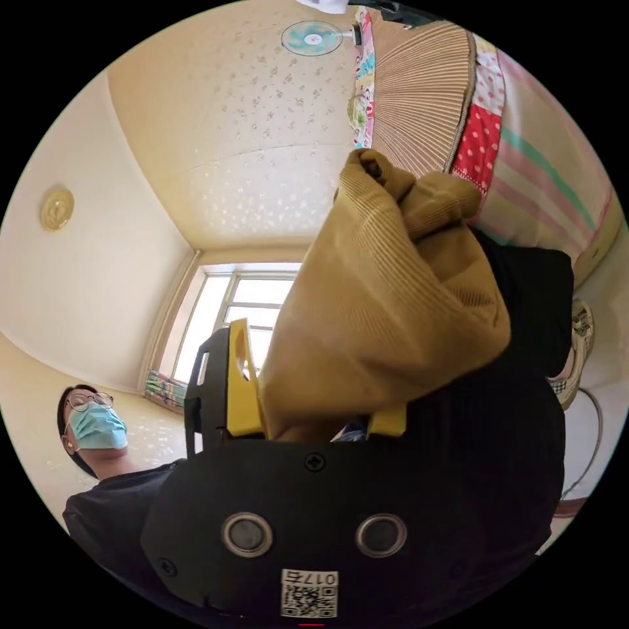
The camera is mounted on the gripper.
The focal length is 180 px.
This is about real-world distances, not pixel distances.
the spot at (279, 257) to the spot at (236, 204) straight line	103 centimetres
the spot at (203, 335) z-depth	264 centimetres
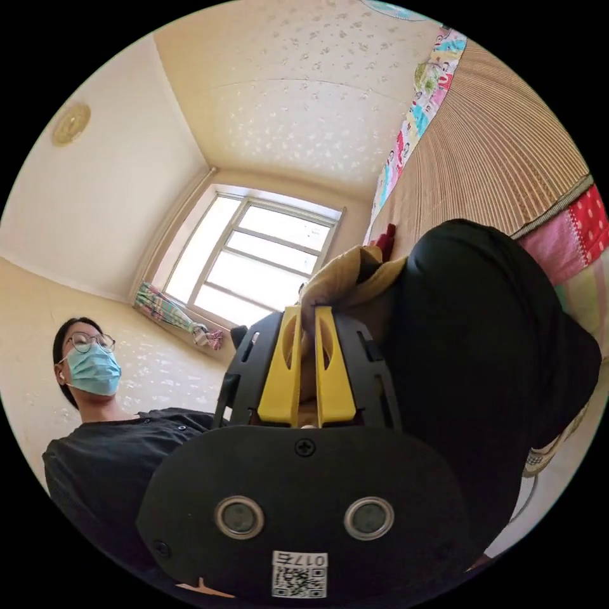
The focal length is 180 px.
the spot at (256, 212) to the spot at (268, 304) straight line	154 centimetres
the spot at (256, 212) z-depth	258 centimetres
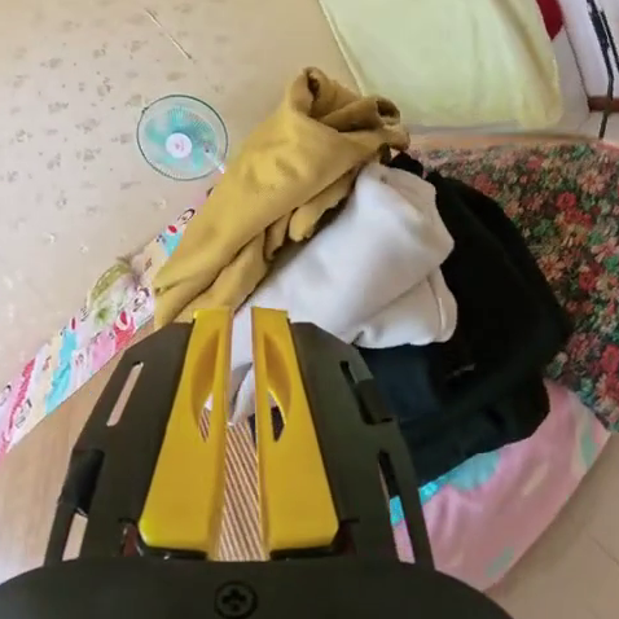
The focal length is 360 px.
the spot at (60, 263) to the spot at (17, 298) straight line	33 centimetres
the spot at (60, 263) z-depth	159 centimetres
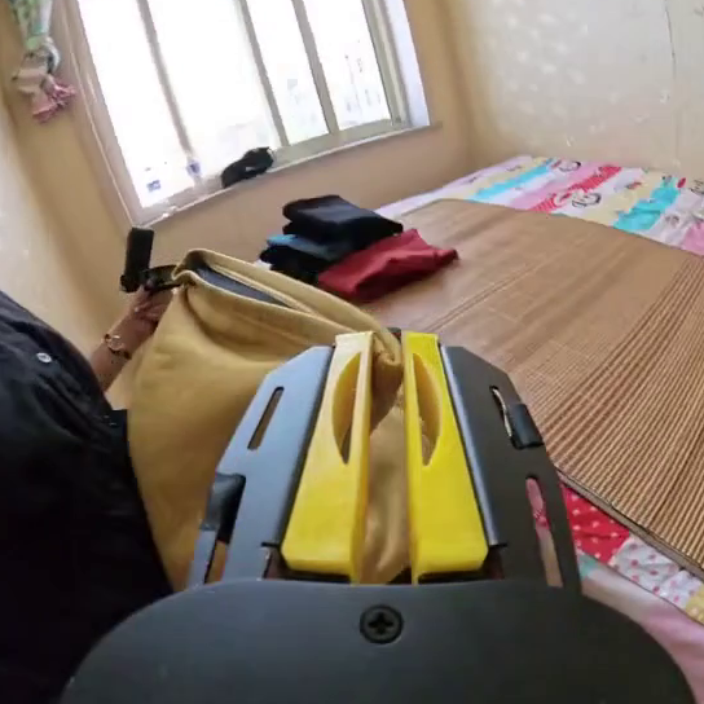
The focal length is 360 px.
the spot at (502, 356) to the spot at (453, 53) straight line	256 centimetres
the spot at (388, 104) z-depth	234 centimetres
